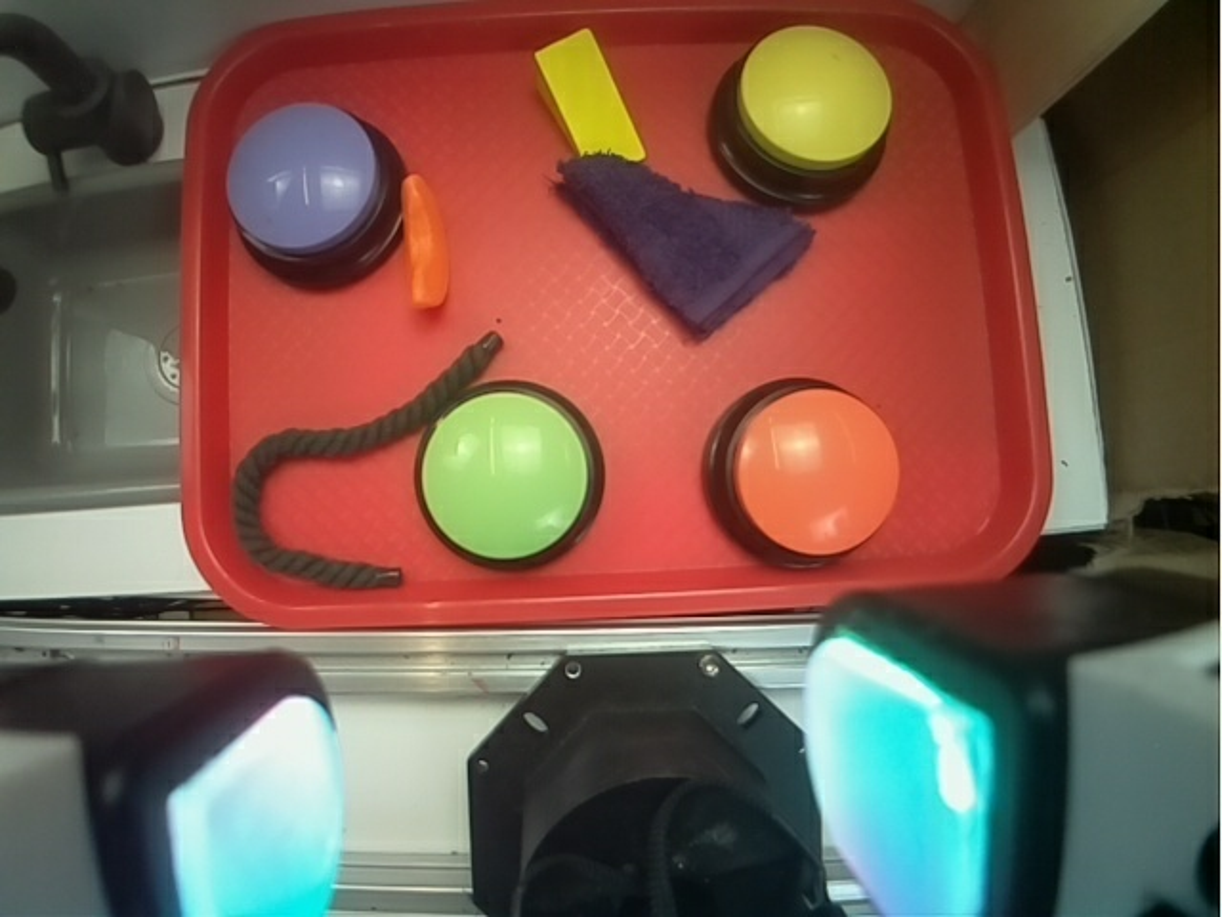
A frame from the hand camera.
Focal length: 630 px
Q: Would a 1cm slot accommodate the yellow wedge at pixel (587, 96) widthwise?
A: No
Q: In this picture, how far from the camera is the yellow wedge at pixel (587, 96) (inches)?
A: Approx. 11.6in
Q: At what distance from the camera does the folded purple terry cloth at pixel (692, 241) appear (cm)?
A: Approx. 28.6cm
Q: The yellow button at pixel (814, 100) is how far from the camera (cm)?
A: Approx. 27.6cm
